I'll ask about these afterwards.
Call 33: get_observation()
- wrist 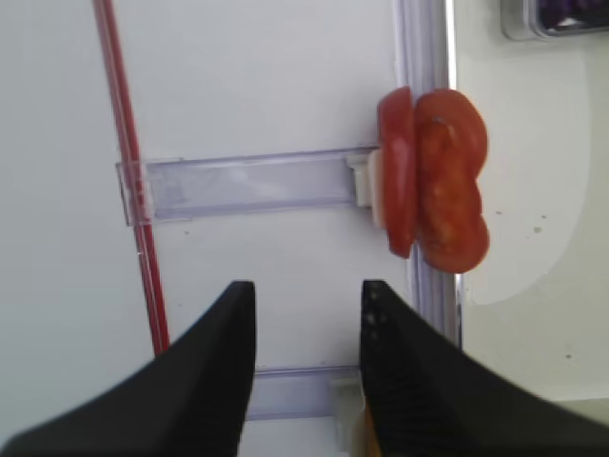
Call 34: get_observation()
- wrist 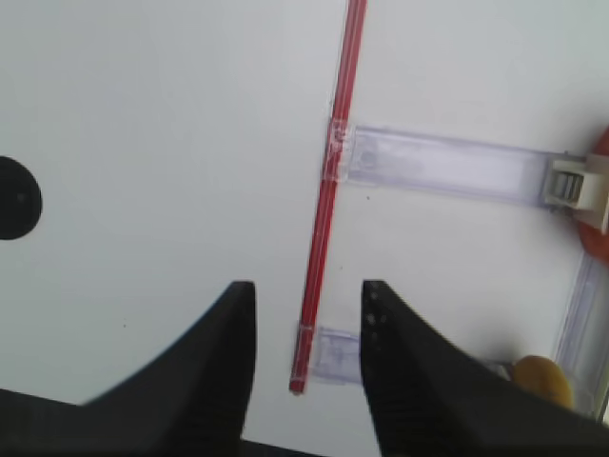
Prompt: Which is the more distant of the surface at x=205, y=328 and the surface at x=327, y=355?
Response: The surface at x=327, y=355.

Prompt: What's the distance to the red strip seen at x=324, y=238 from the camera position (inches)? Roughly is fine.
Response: 12 inches.

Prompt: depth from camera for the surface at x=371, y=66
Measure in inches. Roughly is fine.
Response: 11 inches.

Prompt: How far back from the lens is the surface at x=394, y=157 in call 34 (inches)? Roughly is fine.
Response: 11 inches.

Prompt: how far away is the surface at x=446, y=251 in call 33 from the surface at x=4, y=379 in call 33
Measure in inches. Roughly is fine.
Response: 12 inches.

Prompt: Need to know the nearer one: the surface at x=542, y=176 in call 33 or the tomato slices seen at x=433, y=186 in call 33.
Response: The tomato slices seen at x=433, y=186 in call 33.

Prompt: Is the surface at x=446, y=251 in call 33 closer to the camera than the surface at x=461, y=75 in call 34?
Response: Yep.

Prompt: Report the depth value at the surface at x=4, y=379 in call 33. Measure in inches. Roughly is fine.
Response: 12 inches.

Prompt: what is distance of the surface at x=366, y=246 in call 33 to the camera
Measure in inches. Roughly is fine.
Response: 11 inches.

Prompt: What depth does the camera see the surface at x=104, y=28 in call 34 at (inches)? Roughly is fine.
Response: 12 inches.

